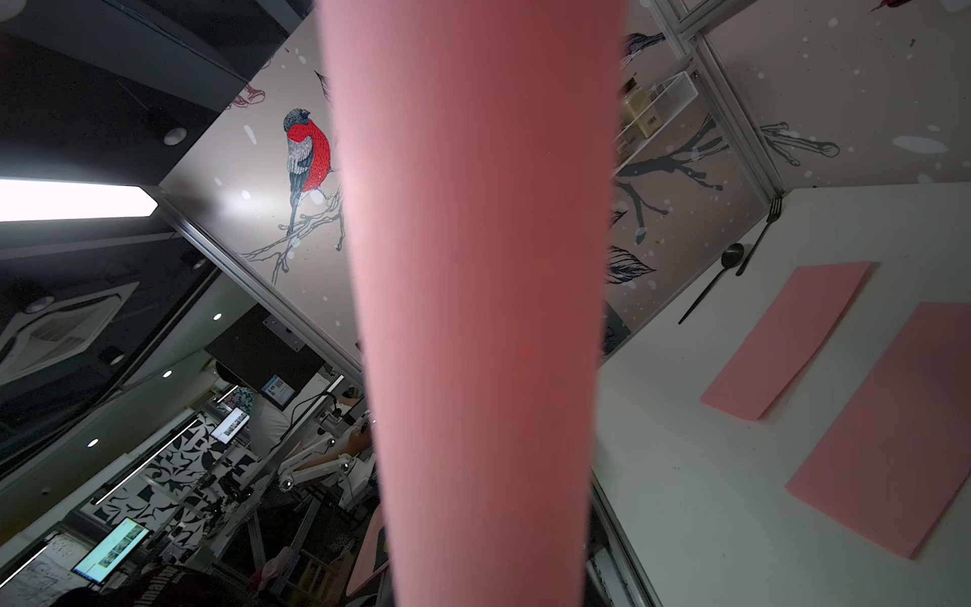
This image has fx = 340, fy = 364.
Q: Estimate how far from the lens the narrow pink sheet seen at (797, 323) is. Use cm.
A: about 54.3 cm
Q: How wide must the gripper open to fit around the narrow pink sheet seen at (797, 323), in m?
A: about 0.096 m
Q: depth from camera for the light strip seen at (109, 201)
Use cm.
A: about 55.9 cm
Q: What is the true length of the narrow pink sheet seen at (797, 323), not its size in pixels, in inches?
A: about 11.8 in
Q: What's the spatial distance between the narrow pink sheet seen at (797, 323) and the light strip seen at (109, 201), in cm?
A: about 113.1 cm
